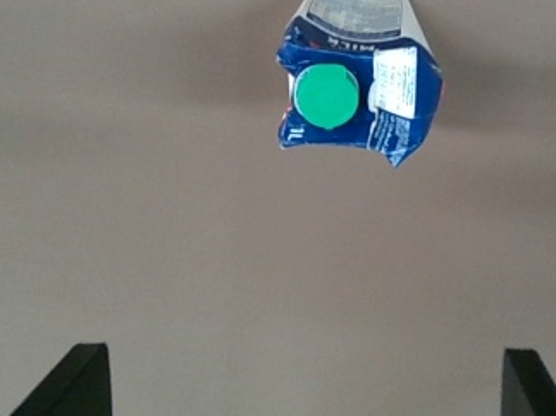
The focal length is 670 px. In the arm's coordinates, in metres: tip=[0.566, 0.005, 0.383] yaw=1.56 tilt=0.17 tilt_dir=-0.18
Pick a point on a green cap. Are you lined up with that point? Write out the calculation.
Green cap: at (327, 93)
Spot straight below the gripper: (341, 139)
Offset right in the image ~ -0.006 m
Offset up in the image ~ 0.025 m
Image right, in the arm's axes = (cos(yaw), sin(yaw)) = (cos(1.56), sin(1.56)) = (0.011, 1.000)
Image up, in the arm's axes = (-sin(yaw), cos(yaw)) = (-1.000, 0.011)
Move = offset right * image right + offset up * image up = -0.006 * (0.011, 1.000) + 0.025 * (-1.000, 0.011) = (-0.025, -0.006) m
Target = tip + move = (0.566, 0.005) + (-0.025, -0.006) = (0.541, -0.001) m
Length of the move = sqrt((-0.025)**2 + (-0.006)**2) = 0.026 m
Lined up (within 0.02 m)? 0.026 >= 0.02, so no
